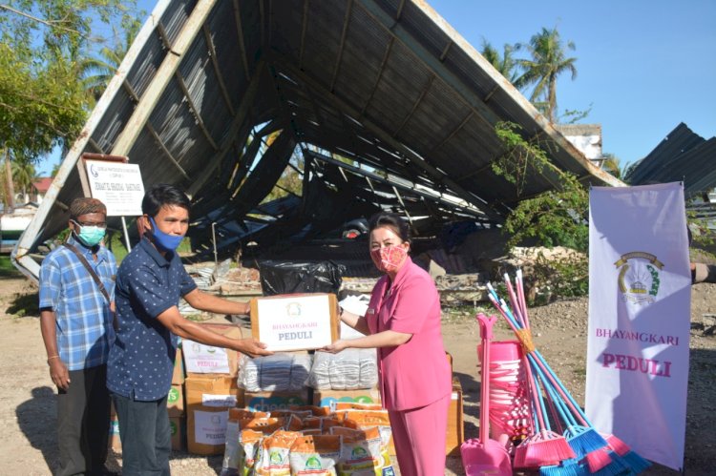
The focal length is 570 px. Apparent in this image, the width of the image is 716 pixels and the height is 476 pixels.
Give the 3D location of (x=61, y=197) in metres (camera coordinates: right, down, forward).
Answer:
(-4.10, -0.55, 7.86)

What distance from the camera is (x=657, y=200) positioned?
155 inches

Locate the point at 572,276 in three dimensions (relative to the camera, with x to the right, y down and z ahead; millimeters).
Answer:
(3627, 646, 9617)

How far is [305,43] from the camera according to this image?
10367 mm

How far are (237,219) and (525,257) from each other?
34.3 ft

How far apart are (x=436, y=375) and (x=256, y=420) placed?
158 centimetres

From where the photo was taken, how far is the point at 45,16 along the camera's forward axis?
11.8m

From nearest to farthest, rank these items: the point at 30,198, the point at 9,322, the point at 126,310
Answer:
the point at 126,310
the point at 9,322
the point at 30,198

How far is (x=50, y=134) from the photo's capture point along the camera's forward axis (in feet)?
41.8

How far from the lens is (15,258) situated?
8.02 meters

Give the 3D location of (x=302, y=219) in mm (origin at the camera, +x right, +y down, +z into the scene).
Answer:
(-1892, -614, 19250)

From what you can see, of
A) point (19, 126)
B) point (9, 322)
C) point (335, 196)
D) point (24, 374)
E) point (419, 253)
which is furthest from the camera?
point (335, 196)

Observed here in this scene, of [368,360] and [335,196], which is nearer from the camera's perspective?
[368,360]

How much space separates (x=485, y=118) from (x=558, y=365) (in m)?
4.04

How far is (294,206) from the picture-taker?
19984 millimetres

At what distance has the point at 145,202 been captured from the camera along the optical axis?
118 inches

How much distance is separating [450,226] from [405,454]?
13755mm

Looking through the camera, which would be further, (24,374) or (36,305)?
(36,305)

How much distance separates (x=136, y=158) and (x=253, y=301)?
6.36 m

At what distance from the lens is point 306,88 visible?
40.0 feet

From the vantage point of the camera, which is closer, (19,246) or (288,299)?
(288,299)

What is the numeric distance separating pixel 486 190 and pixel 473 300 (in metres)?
2.93

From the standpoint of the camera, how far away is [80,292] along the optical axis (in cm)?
371
